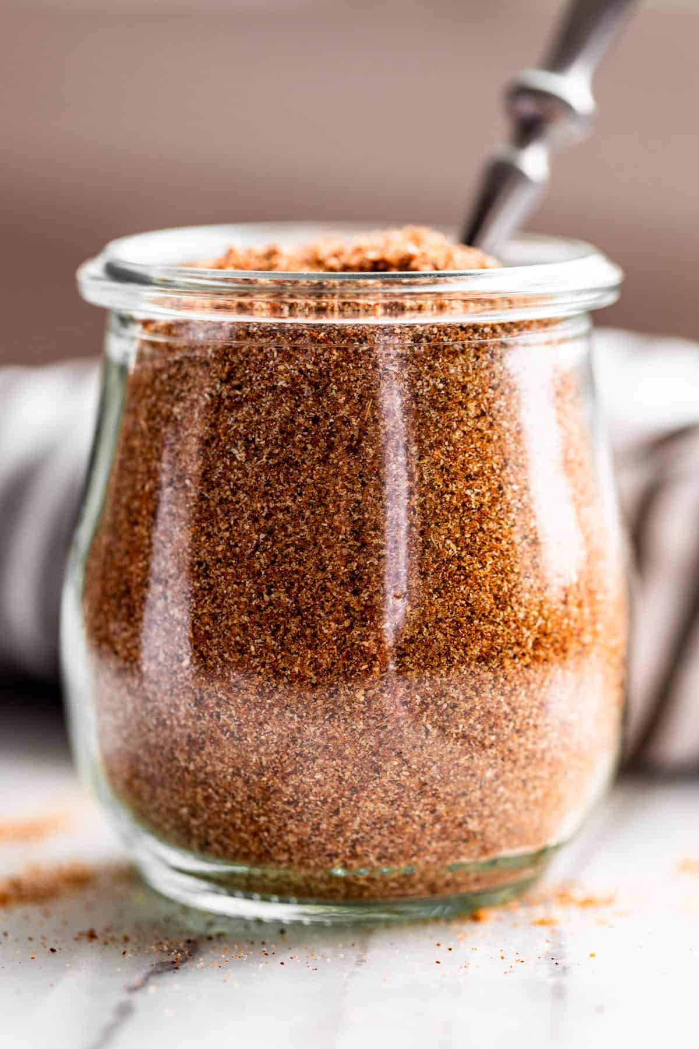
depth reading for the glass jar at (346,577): 9.3 inches
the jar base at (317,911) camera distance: 9.8 inches
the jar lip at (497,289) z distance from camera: 9.3 inches
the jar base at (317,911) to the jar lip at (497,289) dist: 3.2 inches
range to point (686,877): 10.7 inches
